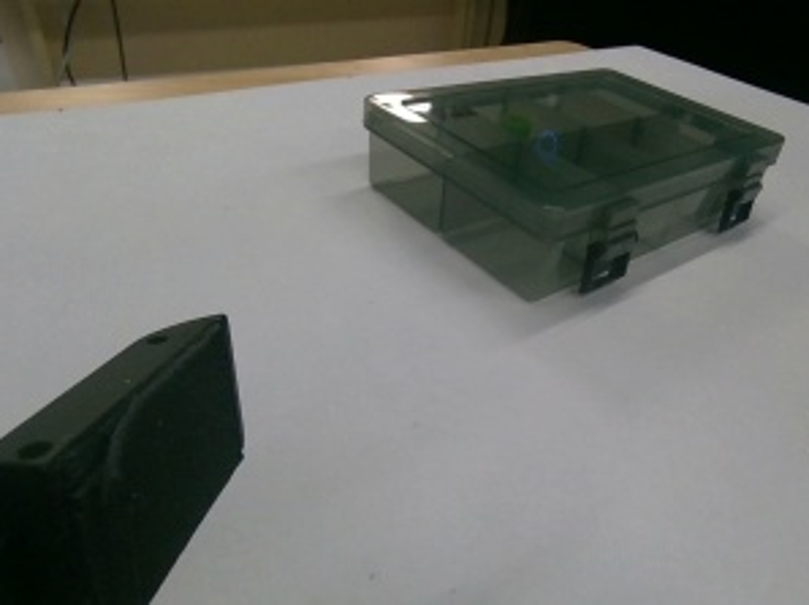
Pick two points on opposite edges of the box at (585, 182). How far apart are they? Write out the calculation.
Physical size ≈ 20.8 cm
Endpoints: (395, 203), (773, 162)
Size in the image = √((773 - 395)² + (203 - 162)²) = 380 px
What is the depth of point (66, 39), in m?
1.245
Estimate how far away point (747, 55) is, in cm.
108.5
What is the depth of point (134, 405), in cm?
6.5
